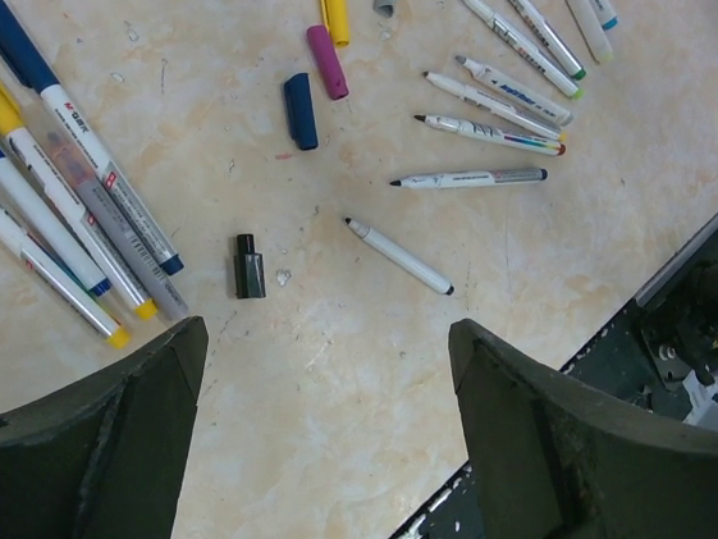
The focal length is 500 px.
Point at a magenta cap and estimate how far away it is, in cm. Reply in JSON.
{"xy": [318, 36], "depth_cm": 28.5}
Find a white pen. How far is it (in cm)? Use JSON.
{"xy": [366, 234], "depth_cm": 29.2}
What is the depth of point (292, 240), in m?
0.28
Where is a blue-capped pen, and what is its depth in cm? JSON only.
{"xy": [0, 24], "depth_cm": 21.4}
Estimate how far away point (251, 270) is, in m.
0.25
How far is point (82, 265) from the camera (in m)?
0.22
